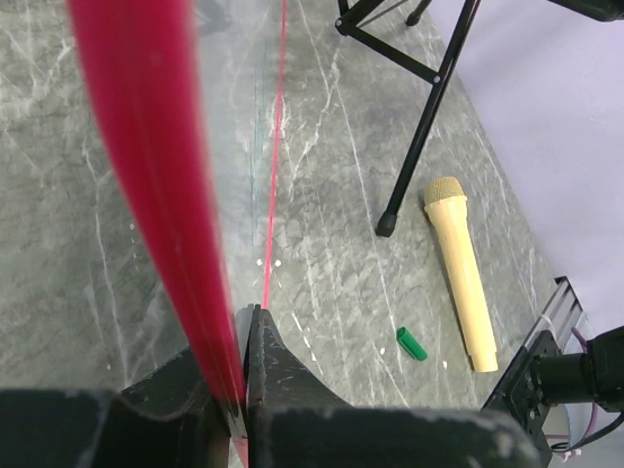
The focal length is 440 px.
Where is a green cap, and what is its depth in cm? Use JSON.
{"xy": [406, 342], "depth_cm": 44.6}
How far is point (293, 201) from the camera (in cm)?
40.9
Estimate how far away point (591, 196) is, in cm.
72.8
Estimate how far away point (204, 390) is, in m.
0.09
